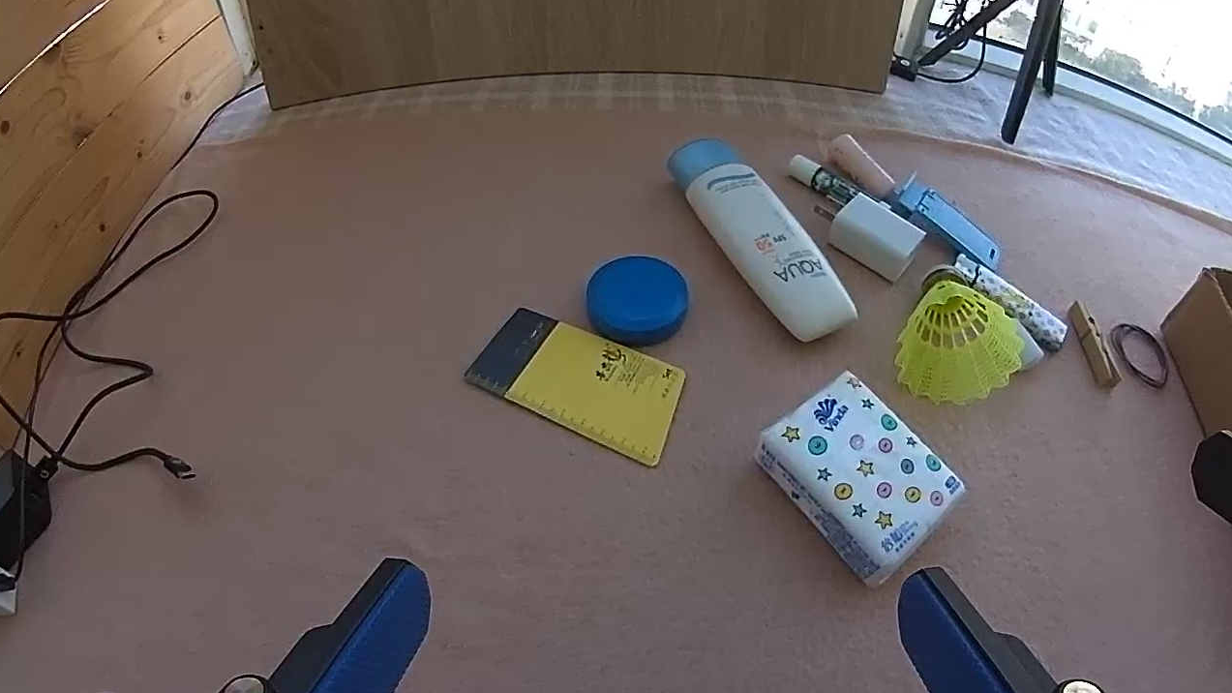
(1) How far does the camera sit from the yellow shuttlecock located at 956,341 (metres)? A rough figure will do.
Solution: Around 0.26 m.
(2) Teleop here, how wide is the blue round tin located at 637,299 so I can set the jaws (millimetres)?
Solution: Around 50 mm.
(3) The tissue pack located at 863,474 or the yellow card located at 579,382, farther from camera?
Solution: The yellow card.
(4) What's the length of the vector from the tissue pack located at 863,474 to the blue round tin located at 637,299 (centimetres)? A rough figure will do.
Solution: Around 13 cm.
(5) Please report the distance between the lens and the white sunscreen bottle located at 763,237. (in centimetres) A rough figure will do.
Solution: Around 29 cm.
